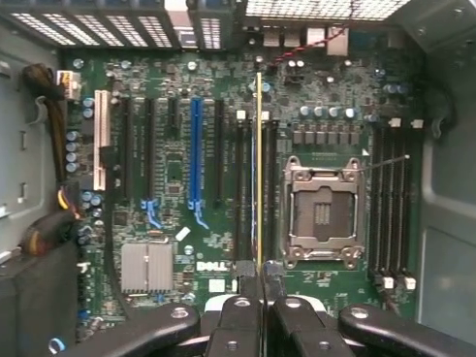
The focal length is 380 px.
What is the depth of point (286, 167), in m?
0.34
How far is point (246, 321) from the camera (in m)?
0.10
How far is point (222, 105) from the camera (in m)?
0.33
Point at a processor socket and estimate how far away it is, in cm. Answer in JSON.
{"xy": [323, 200], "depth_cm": 34.5}
